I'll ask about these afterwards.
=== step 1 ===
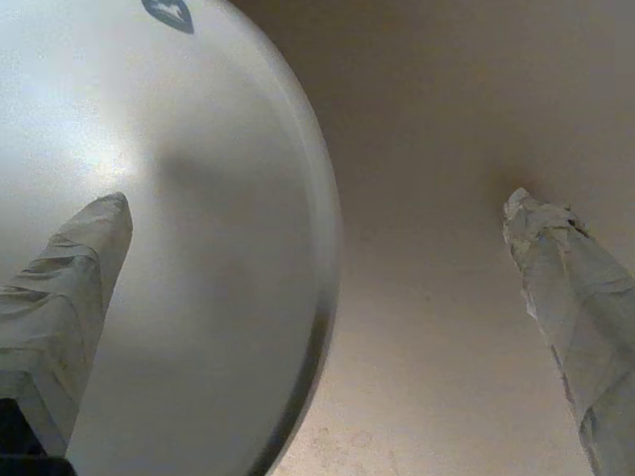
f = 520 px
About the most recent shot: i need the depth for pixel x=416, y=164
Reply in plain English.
Depth: 14.2 cm.

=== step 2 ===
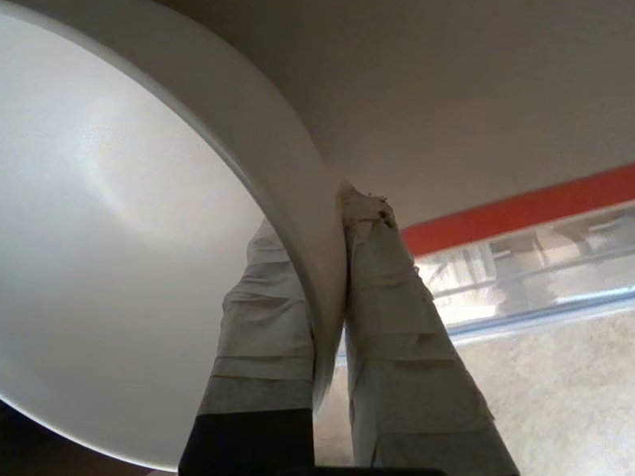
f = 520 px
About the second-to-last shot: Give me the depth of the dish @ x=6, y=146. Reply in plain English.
Roughly 13.1 cm.

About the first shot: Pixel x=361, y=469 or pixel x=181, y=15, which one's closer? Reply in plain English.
Pixel x=181, y=15 sits closer.

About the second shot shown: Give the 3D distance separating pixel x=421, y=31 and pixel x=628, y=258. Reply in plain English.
Straight line: 23.2 cm.

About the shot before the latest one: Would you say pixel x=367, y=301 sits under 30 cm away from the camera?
Yep

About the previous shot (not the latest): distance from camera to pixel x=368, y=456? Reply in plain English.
Depth: 13.2 cm.

